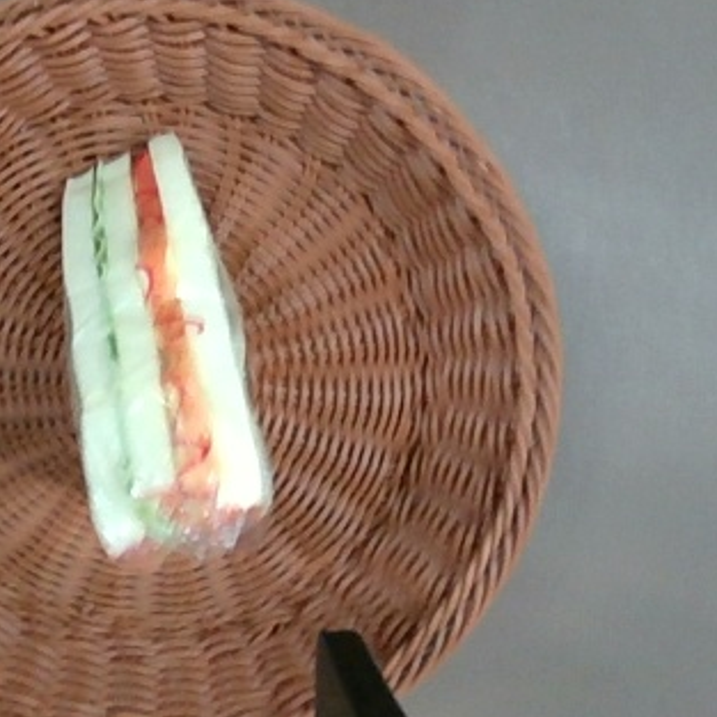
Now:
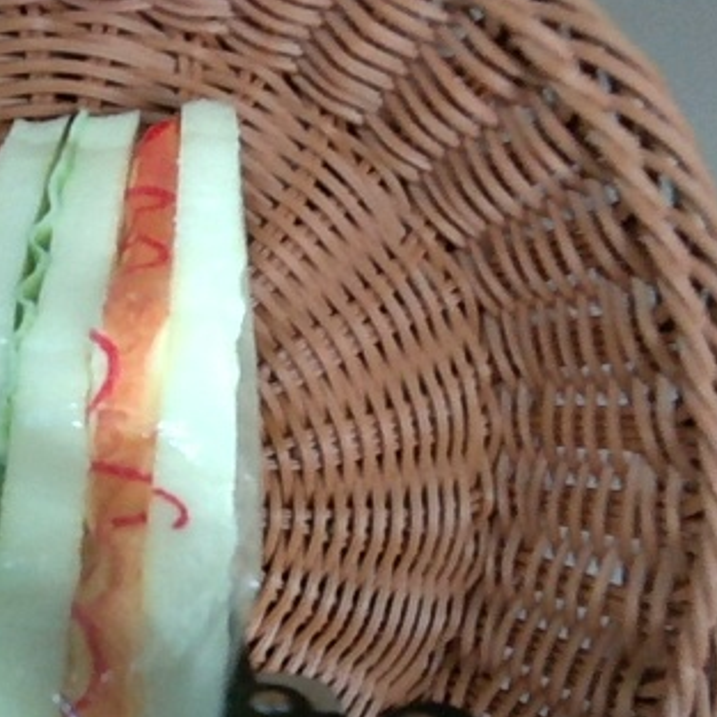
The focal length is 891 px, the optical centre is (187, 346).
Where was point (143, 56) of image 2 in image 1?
[123, 121]
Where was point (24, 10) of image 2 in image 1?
[53, 119]
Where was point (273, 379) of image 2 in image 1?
[251, 272]
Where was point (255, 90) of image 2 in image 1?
[190, 118]
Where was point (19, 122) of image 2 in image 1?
[69, 180]
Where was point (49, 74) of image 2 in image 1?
[77, 148]
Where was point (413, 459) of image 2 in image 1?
[354, 295]
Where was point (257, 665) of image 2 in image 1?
on the gripper
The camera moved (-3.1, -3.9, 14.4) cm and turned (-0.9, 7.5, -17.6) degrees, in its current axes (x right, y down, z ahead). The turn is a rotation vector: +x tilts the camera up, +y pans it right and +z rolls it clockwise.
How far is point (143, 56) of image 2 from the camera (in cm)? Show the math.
In image 1: (123, 121)
Lens distortion: small
With the camera's turn undone = (123, 121) rotated by (0.9, -7.5, 17.6) degrees = (80, 76)
Parallax in x = 80 - 143 = -63 px
Pixels from centre = 80 - 187 = -107 px
Depth = (focal length * move right - pixels from centre * move ahead) / parallax = (891 * (-3.1) - (-107) * 14.4) / (-63) = (-2762.1 - (-1540.8)) / (-63) = -1221.3 / (-63) = 19.4 cm
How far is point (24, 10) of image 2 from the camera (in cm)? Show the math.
In image 1: (53, 119)
Lens distortion: small
With the camera's turn undone = (53, 119) rotated by (0.9, -7.5, 17.6) degrees = (12, 50)
Parallax in y = 50 - 10 = 40 px
Pixels from centre = 50 - 346 = -296 px
Depth = (focal length * move down - pixels from centre * move ahead) / parallax = (891 * (-3.9) - (-296) * 14.4) / 40 = (-3474.9 - (-4262.4)) / 40 = 787.5 / 40 = 19.7 cm
